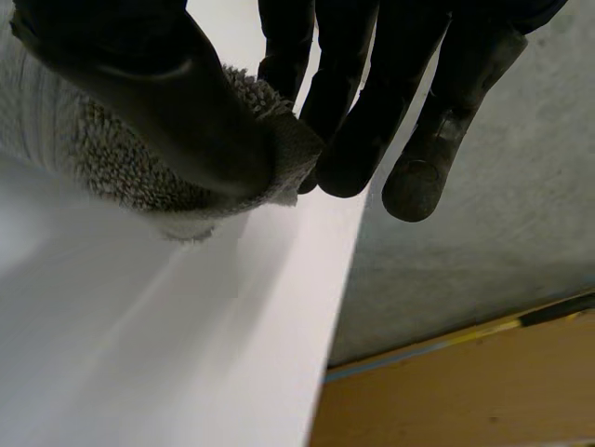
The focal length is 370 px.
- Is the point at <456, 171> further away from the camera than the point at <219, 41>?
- Yes.
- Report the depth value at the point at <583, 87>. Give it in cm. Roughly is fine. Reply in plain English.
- The point at <583, 87> appears at a camera distance of 56 centimetres.
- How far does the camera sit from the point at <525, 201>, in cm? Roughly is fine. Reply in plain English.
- From the lens, the point at <525, 201> is about 69 centimetres away.
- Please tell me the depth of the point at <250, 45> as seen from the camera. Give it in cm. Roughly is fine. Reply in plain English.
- Relative to the camera, the point at <250, 45> sits at a depth of 41 centimetres.
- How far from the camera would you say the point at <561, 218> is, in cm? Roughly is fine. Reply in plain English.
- The estimated depth of the point at <561, 218> from the camera is 69 centimetres.
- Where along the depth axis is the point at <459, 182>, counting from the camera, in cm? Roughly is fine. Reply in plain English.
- The z-distance from the camera to the point at <459, 182> is 70 centimetres.
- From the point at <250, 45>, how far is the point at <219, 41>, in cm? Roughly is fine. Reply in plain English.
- The direct distance between the point at <250, 45> and the point at <219, 41> works out to 6 centimetres.
